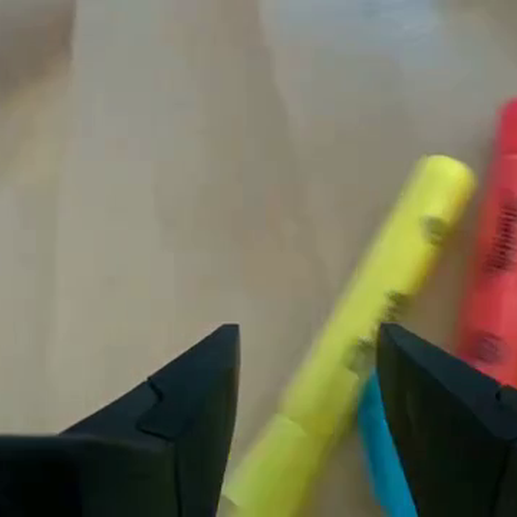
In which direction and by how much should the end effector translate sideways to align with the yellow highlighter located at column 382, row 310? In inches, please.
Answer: right: 0.8 inches
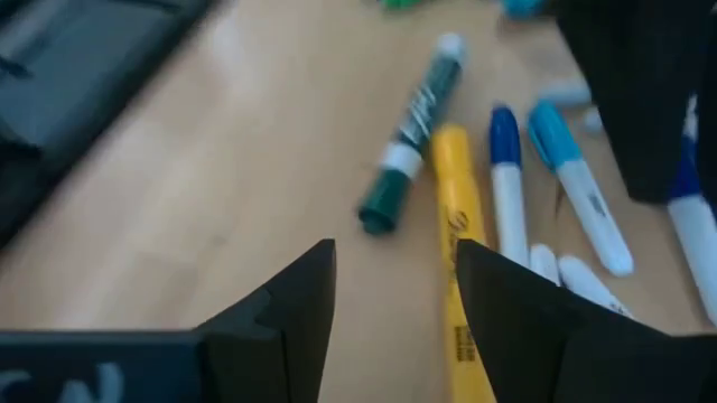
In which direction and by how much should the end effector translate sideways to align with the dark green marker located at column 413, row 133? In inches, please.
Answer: right: 0.6 inches
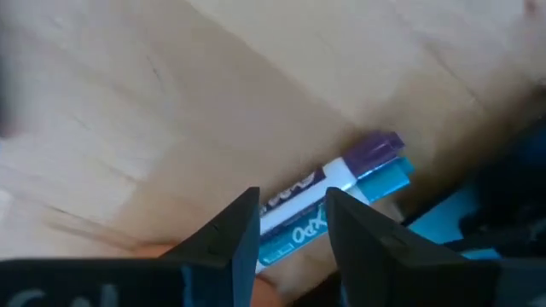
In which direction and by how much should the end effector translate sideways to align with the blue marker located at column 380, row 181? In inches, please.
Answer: right: 1.8 inches
